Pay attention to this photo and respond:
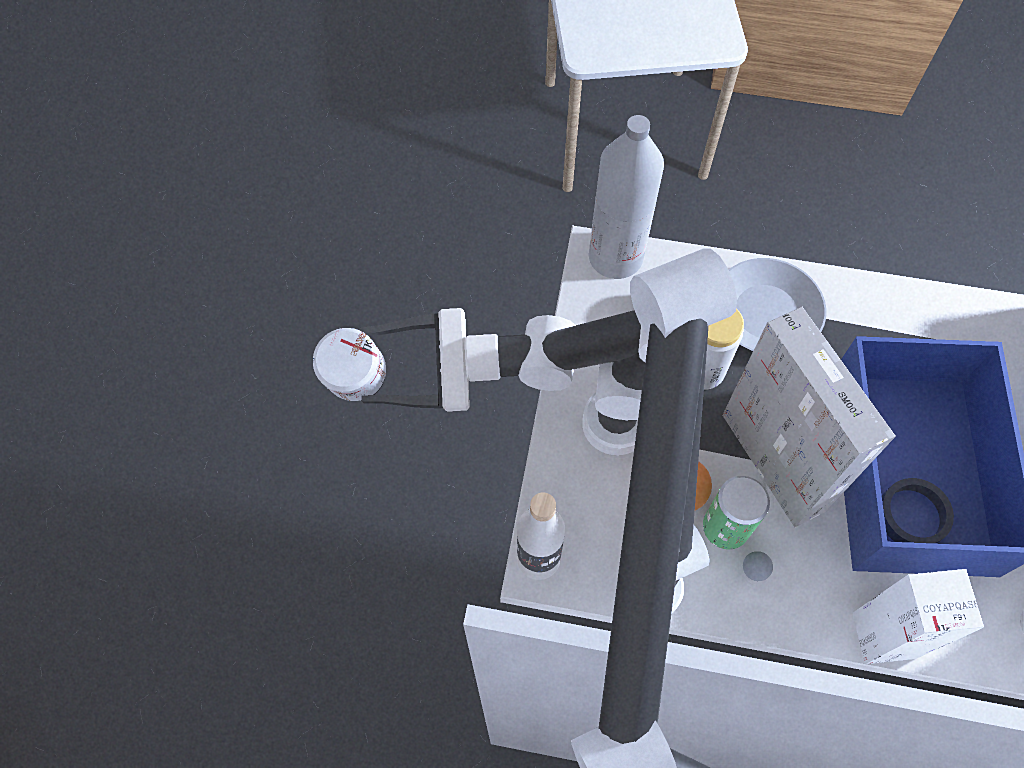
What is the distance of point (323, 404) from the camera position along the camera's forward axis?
7.794ft

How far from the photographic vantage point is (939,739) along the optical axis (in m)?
1.012

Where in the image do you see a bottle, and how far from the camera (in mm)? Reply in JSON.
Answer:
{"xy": [540, 538], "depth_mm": 1168}

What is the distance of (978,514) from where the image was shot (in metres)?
1.347

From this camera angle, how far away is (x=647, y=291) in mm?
776

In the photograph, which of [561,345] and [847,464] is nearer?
[847,464]

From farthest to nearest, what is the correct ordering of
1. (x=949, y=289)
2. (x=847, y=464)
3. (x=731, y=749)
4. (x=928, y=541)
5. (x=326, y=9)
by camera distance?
(x=326, y=9), (x=949, y=289), (x=731, y=749), (x=928, y=541), (x=847, y=464)

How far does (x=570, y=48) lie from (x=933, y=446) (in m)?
1.330

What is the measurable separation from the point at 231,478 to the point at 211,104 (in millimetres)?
1168

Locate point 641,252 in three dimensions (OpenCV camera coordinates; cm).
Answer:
(19.9, -20.2, 147.7)

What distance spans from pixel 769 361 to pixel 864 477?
0.228 m

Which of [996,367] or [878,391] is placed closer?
[996,367]

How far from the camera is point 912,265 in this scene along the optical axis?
254.7 centimetres

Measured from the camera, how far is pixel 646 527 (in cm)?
77.1

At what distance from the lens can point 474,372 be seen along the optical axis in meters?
1.328

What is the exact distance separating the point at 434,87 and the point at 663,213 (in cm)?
78.1

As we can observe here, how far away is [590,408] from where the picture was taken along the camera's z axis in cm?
138.4

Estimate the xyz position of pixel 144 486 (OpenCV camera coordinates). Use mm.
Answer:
(-873, 243, 2284)
